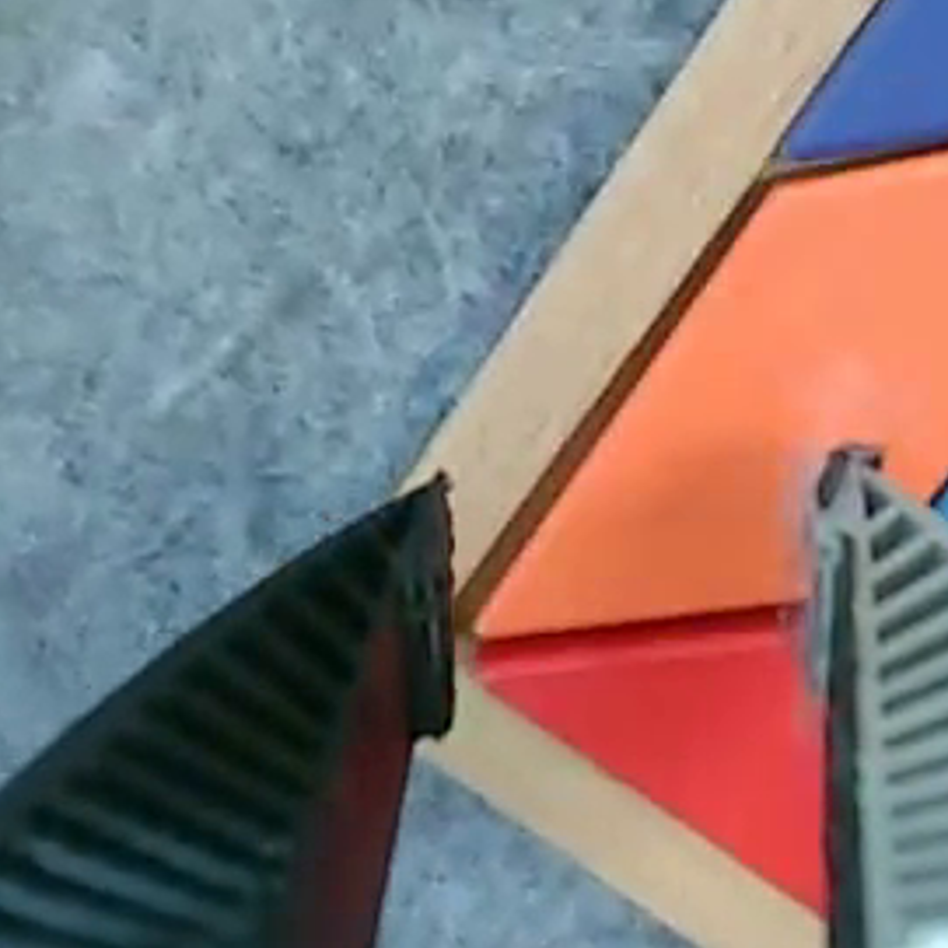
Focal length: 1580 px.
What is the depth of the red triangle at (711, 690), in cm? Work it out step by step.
True size ≈ 2.0 cm
Edge pixels: (643, 792), (765, 612)
Size in the image = √((765 − 643)² + (792 − 612)²) = 217 px
Distance from the camera = focal length × true size ÷ size in the image = 1580 × 2.0 ÷ 217 = 14.6 cm
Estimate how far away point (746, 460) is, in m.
0.133
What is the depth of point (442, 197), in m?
0.141
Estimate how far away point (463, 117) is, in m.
0.140
